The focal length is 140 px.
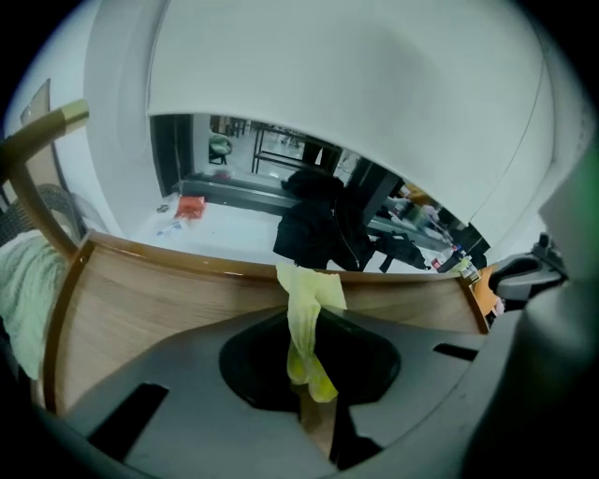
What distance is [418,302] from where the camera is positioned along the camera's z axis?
0.148m

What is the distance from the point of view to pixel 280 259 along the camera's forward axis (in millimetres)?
479

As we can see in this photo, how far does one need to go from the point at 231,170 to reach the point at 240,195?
36.4 cm

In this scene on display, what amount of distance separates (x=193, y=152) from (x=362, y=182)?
34.04 inches

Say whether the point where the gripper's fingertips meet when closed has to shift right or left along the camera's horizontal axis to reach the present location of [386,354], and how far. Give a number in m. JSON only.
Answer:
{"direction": "right", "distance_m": 0.026}

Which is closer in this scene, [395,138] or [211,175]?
[395,138]

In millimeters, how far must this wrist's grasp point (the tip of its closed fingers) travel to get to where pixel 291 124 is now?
411

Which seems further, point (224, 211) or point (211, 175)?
point (211, 175)

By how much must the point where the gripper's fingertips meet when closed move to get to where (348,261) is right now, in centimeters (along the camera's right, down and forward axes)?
(17.7, 4.1, 42.1)

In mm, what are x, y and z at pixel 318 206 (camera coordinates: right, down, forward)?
(64, -114, 507)

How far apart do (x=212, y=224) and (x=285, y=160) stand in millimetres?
916

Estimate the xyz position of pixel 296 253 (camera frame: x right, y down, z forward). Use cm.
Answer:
(-1.7, 5.3, 47.5)

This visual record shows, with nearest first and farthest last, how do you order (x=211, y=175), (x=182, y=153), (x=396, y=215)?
(x=182, y=153), (x=211, y=175), (x=396, y=215)

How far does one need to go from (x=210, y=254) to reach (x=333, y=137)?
518mm

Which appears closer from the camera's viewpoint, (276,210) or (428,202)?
(276,210)

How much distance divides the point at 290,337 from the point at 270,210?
1.890ft

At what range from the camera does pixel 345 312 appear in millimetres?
84

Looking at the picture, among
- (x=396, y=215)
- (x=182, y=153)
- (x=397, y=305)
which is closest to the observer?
(x=397, y=305)

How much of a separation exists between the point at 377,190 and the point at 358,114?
0.307m

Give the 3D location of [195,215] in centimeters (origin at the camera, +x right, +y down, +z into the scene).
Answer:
(-41.7, -8.6, 47.7)

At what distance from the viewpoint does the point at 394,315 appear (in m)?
0.127

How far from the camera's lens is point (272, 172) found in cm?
111.5

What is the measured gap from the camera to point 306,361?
87mm

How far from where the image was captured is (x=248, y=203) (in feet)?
1.937

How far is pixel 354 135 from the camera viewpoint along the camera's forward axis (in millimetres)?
340

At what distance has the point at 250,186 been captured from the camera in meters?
0.657

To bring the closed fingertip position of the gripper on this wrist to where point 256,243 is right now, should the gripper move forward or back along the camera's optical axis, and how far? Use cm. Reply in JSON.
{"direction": "forward", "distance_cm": 38.6}
